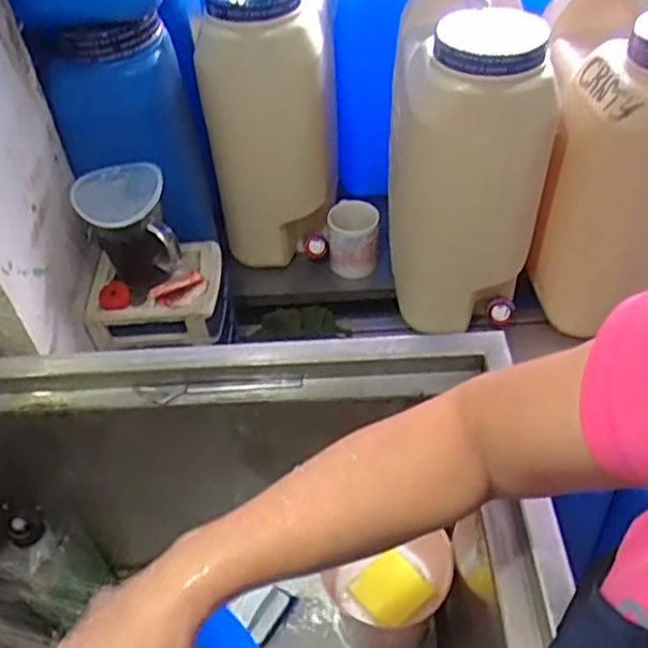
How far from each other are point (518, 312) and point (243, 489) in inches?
20.36

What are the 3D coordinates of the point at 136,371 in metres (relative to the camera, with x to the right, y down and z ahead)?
(-0.188, 0.048, 0.668)

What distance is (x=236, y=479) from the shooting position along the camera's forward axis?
1046 millimetres

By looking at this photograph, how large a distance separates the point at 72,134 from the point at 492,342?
56.3cm

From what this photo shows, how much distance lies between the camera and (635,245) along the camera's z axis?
0.907 meters

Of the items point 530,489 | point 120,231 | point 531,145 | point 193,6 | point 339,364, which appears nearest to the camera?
point 530,489

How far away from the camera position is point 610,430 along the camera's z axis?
0.309 m

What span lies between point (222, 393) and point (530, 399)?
0.363 meters

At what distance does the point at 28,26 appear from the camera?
740mm

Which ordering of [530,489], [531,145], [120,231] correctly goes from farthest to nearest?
[531,145] > [120,231] > [530,489]

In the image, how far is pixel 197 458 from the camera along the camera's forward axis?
101.9 centimetres

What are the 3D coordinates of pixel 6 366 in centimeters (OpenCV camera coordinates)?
(-32.1, 4.3, 67.5)

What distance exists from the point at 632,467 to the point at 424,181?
2.510 feet

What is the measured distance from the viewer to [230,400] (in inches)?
26.27

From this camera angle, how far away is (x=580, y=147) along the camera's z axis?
2.667ft

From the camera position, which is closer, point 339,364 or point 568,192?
point 339,364

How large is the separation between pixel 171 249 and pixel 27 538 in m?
0.366

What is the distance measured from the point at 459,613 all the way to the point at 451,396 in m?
0.574

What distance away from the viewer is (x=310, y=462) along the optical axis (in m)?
0.415

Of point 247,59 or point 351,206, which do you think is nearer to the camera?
point 247,59

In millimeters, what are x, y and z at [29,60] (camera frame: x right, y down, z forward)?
(-321, -287, 726)

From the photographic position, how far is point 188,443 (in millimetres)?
1006

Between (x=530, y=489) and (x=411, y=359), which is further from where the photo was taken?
(x=411, y=359)
